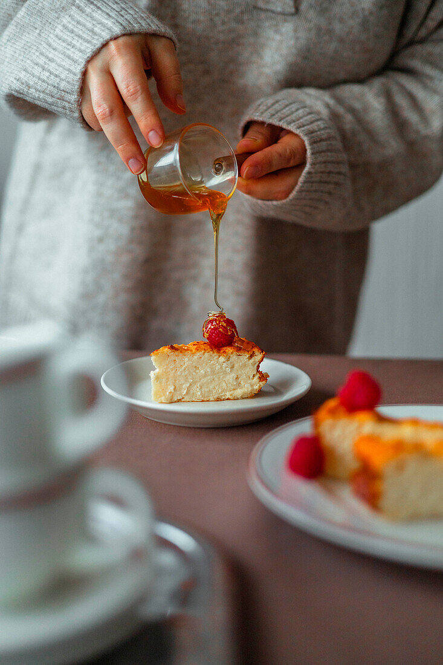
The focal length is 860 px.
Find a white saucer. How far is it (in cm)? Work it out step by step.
Location: (207, 411)
Endpoints: (104, 387), (301, 396)
Size in pixels = √((301 − 104)² + (396 − 387)²) = 197 px
True size ≈ 14.1 cm
Depth = focal length × true size ÷ size in pixels = 860 × 14.1 ÷ 197 = 61.6 cm
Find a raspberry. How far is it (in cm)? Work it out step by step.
Location: (306, 457)
Endpoints: (306, 436), (306, 477)
Size in pixels = 477 − 436 = 41 px
True size ≈ 2.3 cm
Depth = focal length × true size ÷ size in pixels = 860 × 2.3 ÷ 41 = 48.2 cm
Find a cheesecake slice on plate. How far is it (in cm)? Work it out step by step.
Location: (206, 372)
Endpoints: (150, 376), (267, 374)
Size in pixels = √((267 − 150)² + (376 − 374)²) = 117 px
True size ≈ 8.9 cm
Depth = focal length × true size ÷ size in pixels = 860 × 8.9 ÷ 117 = 65.4 cm
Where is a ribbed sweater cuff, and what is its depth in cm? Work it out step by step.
Location: (318, 170)
Endpoints: (283, 90), (324, 227)
Size in pixels = √((324 − 283)² + (227 − 90)²) = 143 px
True size ≈ 12.7 cm
Depth = focal length × true size ÷ size in pixels = 860 × 12.7 ÷ 143 = 76.4 cm
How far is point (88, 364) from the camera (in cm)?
41.4
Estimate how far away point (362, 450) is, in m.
0.466
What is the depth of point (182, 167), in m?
0.639
